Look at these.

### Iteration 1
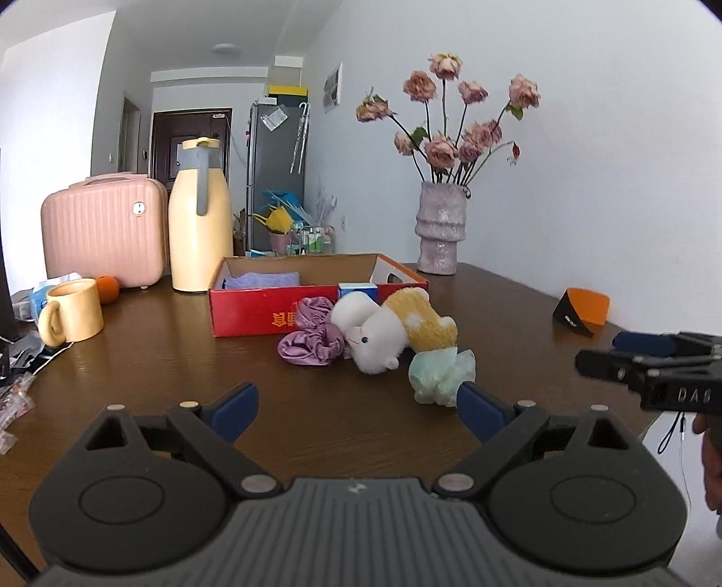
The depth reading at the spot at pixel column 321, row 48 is 2.425 m.

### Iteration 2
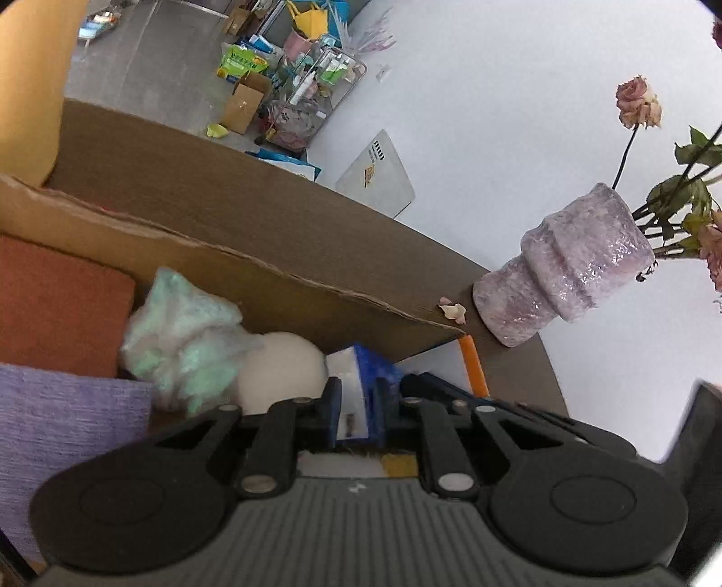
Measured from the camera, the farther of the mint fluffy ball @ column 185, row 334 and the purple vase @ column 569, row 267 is the purple vase.
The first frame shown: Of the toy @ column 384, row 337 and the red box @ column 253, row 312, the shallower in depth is the toy.
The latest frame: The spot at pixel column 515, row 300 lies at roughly 0.404 m from the camera.
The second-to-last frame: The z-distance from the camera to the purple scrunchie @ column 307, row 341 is 0.396 m.
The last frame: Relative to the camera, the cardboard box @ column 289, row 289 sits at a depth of 0.164 m.
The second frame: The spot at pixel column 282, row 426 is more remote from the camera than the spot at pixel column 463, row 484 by 0.025 m.
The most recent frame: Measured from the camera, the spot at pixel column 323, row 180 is 1.469 m away.
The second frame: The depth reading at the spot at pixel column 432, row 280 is 0.396 m.
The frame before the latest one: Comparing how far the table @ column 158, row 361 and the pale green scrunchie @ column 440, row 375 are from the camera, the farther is the table.
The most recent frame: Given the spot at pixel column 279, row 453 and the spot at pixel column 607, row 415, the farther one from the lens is the spot at pixel column 607, row 415.
